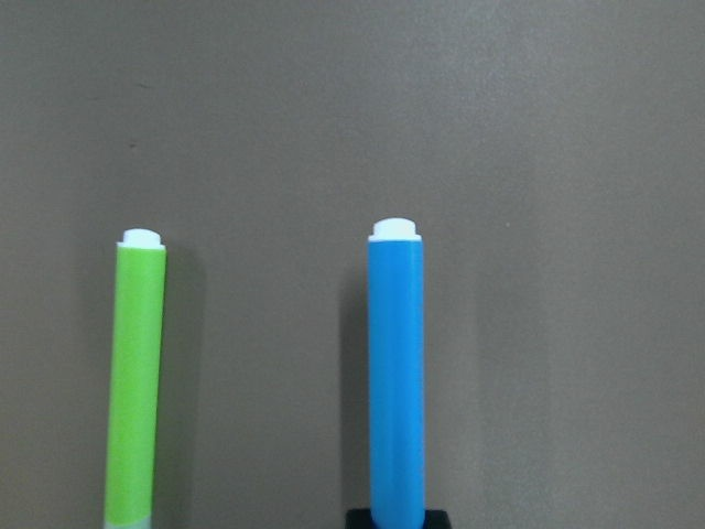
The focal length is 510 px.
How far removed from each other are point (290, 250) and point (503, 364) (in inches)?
3.53

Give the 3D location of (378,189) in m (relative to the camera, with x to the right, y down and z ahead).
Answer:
(0.010, -0.027, 0.189)

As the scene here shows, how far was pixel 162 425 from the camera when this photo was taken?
0.192 metres

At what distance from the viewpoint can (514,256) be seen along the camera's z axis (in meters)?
0.187

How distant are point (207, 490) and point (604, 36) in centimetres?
22.5

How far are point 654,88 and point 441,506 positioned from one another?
0.569ft

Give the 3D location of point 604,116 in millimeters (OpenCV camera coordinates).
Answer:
(93, -54, 187)

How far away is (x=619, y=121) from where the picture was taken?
0.187 m

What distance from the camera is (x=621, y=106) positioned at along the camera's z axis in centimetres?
18.7

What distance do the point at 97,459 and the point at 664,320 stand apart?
218 millimetres

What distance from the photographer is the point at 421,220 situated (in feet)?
0.618

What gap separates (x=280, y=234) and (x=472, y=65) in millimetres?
95

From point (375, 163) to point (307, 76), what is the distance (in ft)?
0.136

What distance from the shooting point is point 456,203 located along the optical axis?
0.188 meters

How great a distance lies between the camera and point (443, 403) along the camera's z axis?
0.188 m

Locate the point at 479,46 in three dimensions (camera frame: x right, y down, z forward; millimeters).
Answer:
(47, -80, 189)

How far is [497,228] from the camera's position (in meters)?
0.187

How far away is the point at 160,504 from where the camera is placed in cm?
19.2
